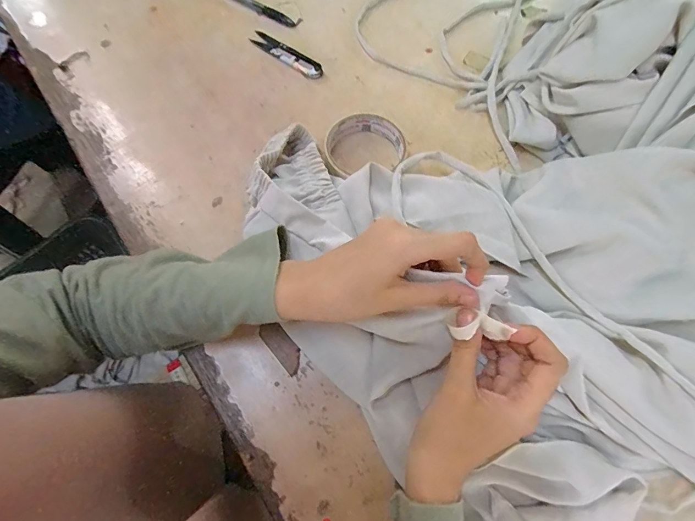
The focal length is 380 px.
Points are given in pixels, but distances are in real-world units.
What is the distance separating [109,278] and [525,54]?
18.99 inches

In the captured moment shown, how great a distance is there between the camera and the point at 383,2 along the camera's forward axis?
0.471m

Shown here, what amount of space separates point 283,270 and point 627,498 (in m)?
0.306

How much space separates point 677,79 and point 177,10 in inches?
21.86

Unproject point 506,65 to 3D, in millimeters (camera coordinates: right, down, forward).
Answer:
(187, -229, 442)

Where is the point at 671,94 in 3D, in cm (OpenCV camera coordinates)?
(28.7, -14.7, 33.3)

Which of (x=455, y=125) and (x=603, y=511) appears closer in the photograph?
(x=603, y=511)

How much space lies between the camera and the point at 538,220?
0.344 m

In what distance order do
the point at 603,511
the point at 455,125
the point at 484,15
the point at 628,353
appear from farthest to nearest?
the point at 484,15 > the point at 455,125 > the point at 628,353 > the point at 603,511

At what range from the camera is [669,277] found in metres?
0.329

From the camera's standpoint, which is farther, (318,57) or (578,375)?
(318,57)

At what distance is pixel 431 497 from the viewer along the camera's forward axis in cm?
24.3

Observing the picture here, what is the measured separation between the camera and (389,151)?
410 millimetres

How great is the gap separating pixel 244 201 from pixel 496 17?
1.286 feet

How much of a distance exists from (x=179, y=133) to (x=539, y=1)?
1.550 ft

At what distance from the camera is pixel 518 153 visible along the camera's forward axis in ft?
1.373

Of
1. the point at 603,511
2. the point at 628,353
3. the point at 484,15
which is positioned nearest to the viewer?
the point at 603,511

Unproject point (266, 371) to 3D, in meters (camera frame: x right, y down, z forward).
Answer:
(-0.072, 0.099, 0.334)

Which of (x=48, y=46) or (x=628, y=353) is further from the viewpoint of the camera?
(x=48, y=46)

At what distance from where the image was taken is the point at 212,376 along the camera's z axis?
1.088 feet

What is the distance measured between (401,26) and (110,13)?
362 mm

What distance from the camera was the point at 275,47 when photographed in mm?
439

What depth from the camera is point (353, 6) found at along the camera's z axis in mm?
467
